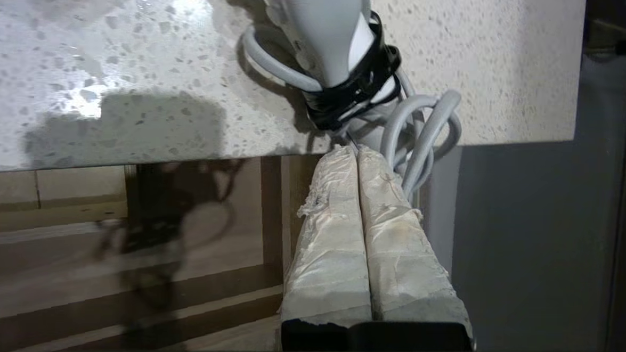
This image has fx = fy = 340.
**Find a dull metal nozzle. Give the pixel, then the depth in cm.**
The camera can't see the dull metal nozzle from here.

